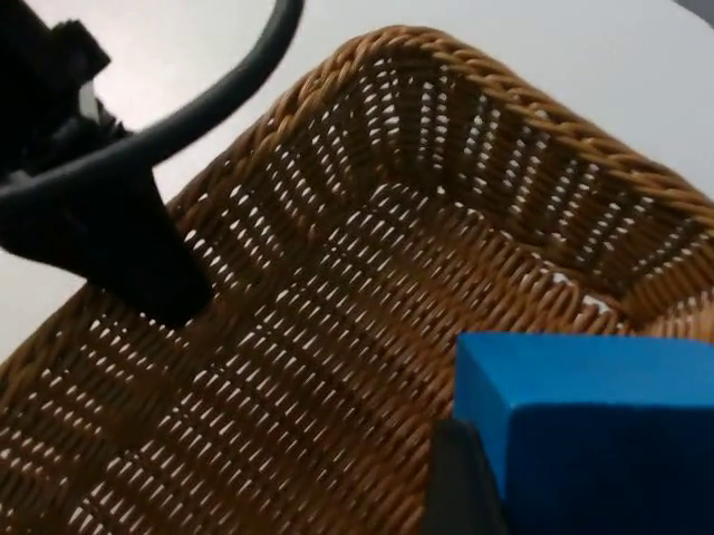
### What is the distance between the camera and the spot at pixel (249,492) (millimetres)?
310

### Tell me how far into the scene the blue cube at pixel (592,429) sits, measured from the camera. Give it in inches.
3.8

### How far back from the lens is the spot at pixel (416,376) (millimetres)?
333

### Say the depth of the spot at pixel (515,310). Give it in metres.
0.346

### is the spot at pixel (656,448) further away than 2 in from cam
yes

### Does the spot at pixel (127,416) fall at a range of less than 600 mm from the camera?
yes

